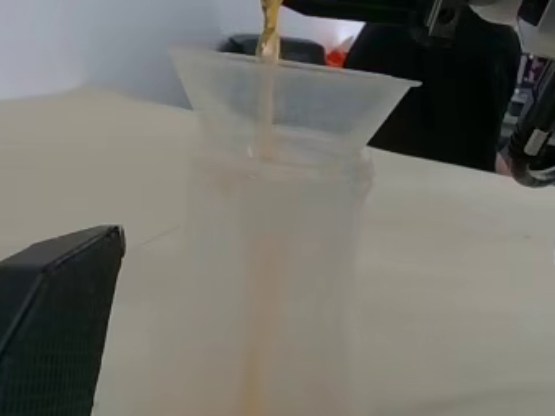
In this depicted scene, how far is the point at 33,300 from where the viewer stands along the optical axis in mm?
70

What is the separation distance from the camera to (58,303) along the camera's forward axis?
0.07 m

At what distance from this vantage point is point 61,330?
2.99 inches

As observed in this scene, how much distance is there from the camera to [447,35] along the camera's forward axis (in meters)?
0.18

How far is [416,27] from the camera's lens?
190 millimetres

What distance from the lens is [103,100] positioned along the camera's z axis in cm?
87.7

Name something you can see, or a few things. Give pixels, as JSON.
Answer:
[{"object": "funnel", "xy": [290, 95]}, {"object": "bottle", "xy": [266, 308]}]

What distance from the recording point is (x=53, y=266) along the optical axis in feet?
0.25
